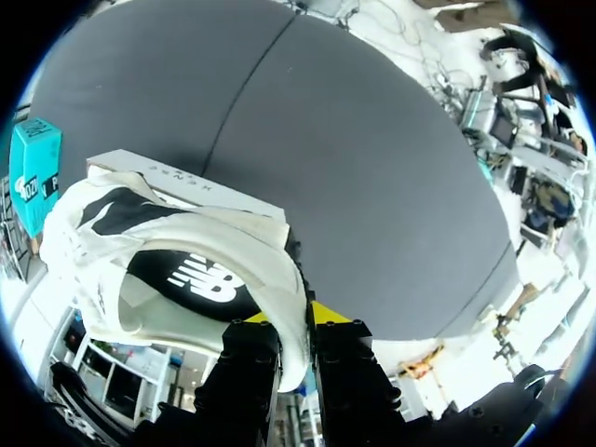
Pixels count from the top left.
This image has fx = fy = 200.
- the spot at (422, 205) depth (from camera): 15.0 inches
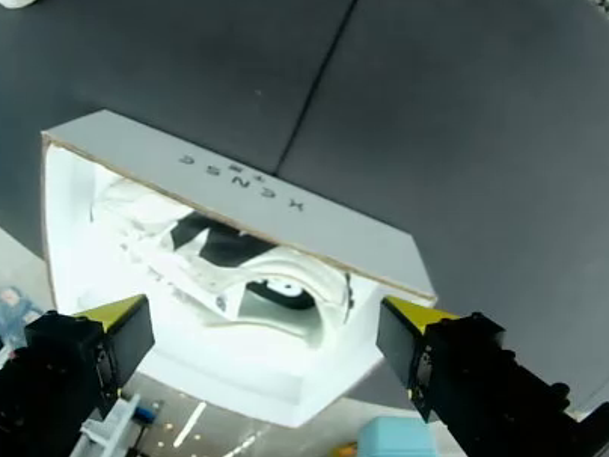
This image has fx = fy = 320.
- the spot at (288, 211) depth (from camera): 10.6 inches
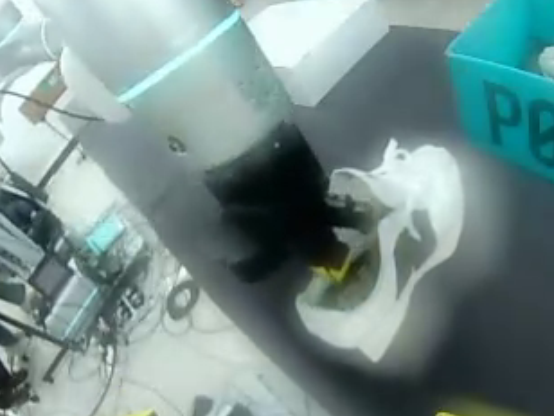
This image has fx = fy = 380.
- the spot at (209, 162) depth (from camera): 9.6 inches
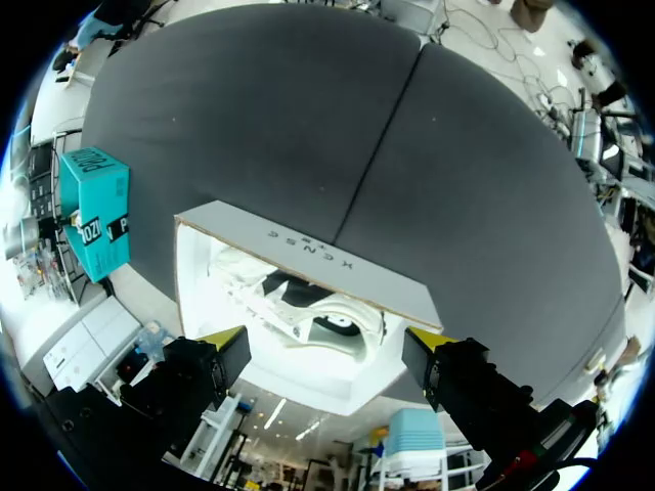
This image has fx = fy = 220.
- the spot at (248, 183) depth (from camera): 12.1 inches
